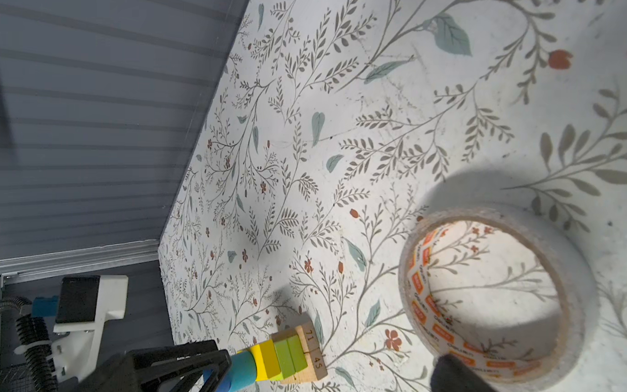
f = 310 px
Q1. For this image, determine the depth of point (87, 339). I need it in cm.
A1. About 21.8cm.

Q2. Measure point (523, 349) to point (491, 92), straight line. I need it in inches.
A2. approx 5.3in

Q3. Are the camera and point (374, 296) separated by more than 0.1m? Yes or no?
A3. yes

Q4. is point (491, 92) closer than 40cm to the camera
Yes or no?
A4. yes

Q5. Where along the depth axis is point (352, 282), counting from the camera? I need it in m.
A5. Looks like 0.273m.

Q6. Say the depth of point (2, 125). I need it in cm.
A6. 40.7cm or so.

